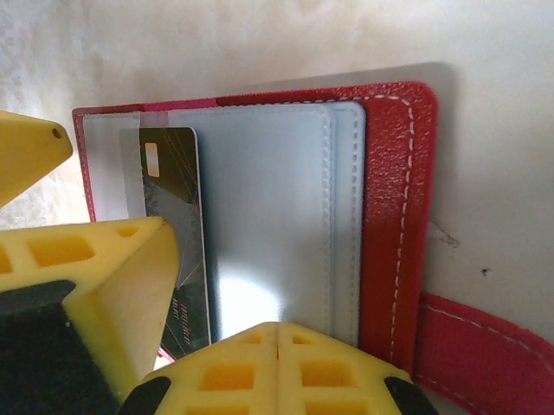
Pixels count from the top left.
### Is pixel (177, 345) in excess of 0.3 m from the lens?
No

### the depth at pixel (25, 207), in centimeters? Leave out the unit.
28.2

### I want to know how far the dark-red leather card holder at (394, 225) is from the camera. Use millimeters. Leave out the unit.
68

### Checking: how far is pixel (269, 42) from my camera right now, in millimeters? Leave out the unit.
84

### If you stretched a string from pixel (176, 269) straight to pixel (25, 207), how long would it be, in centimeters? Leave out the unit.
26.7

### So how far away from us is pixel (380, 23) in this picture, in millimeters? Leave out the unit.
66

